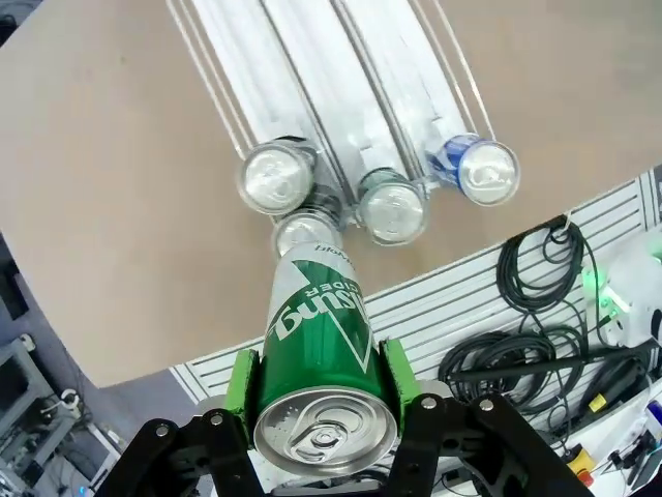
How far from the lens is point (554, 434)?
707mm

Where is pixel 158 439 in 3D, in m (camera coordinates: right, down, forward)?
(-0.053, 0.058, 0.098)

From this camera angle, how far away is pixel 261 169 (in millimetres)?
274

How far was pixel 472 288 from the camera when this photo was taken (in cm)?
61.2

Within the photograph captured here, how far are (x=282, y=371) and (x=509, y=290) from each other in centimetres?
57.2

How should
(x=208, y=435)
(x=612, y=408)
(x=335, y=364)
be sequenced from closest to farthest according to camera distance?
(x=208, y=435), (x=335, y=364), (x=612, y=408)

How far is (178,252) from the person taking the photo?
1.492ft

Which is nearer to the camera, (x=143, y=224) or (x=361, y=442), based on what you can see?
(x=361, y=442)

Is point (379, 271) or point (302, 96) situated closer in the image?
point (302, 96)

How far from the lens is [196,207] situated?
434 mm

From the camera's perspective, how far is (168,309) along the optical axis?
0.49 meters

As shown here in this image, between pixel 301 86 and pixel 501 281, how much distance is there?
0.45 m

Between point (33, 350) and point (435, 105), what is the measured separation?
241.0cm

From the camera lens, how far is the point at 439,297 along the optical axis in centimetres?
62.1

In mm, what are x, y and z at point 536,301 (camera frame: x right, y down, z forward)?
(373, 89, 604)

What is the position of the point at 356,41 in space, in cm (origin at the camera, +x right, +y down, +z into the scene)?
(2.8, -22.6, 35.8)

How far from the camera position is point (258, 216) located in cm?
43.6

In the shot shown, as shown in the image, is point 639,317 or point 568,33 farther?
point 639,317

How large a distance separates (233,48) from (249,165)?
0.19 meters

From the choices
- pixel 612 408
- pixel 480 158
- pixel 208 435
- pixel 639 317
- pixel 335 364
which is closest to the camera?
pixel 208 435

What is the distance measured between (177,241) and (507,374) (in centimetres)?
59.4

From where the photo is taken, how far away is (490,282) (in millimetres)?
606

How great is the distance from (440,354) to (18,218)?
775mm
